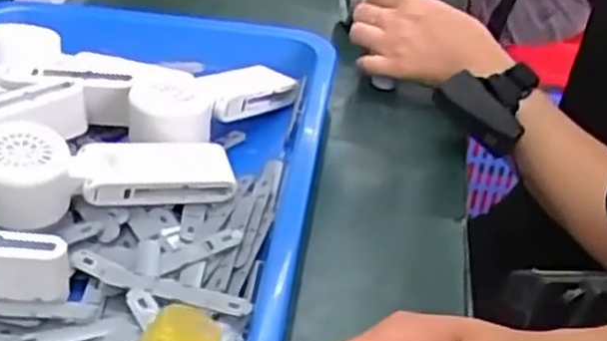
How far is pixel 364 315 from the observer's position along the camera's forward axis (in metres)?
0.48

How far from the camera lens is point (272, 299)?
444 mm

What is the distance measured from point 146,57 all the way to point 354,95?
19.5cm

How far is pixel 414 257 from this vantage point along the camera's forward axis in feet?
1.75

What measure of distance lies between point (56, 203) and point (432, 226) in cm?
26.1

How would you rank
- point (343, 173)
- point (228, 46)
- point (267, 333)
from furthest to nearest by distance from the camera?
point (228, 46) → point (343, 173) → point (267, 333)

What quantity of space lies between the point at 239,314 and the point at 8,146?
0.18 meters

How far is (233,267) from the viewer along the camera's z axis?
0.48 metres

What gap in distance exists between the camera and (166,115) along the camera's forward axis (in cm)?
54.1

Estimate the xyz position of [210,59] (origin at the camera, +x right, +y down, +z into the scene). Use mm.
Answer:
(-85, -99, 716)

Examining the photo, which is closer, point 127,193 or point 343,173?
point 127,193

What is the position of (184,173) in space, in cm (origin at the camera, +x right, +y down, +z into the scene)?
(-8.1, 0.3, 52.2)

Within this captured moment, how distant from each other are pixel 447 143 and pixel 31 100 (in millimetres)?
323

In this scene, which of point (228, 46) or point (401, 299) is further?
point (228, 46)

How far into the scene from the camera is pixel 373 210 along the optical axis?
574mm

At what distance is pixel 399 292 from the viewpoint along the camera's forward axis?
0.51 metres

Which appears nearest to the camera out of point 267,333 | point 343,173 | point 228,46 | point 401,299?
point 267,333

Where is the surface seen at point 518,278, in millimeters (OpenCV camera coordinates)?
(112, 57, 400)

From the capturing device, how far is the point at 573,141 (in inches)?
23.10

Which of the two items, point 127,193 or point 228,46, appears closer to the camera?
point 127,193

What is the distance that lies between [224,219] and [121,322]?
10.9cm

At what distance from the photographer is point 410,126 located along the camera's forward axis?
0.66 metres

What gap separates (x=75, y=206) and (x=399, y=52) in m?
0.30
